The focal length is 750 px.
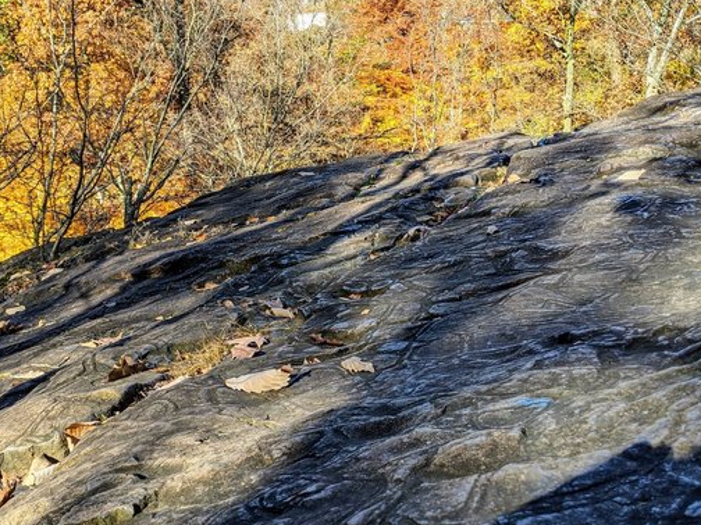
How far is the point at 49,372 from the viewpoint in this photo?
3815 millimetres

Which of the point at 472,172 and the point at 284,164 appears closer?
the point at 472,172

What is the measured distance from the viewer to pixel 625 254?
10.3 feet

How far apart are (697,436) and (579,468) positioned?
252 millimetres

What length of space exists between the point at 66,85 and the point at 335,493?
13689 millimetres

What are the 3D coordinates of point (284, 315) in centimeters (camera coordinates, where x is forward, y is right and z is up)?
(374, -33, -26)

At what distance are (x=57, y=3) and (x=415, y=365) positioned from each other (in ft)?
26.4

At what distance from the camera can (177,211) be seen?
8345mm

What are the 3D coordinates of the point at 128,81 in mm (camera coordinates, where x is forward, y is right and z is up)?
(14414, -4362, 3570)

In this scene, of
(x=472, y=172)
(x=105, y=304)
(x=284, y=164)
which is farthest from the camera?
(x=284, y=164)

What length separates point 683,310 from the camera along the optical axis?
2440 mm

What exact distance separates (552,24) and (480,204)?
47.4ft

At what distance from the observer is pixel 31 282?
689 centimetres

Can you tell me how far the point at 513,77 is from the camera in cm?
1920

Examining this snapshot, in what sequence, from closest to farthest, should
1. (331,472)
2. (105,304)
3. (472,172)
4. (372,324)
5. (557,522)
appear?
1. (557,522)
2. (331,472)
3. (372,324)
4. (105,304)
5. (472,172)

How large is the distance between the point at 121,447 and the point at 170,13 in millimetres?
7985

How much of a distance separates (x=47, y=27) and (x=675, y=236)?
760 centimetres

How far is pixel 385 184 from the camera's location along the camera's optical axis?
713cm

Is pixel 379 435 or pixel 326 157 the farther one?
pixel 326 157

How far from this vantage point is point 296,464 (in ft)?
6.84

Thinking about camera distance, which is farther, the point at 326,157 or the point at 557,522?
the point at 326,157

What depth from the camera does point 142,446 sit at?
96.8 inches

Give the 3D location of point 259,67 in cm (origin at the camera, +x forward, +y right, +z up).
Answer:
(1408, -173, 371)
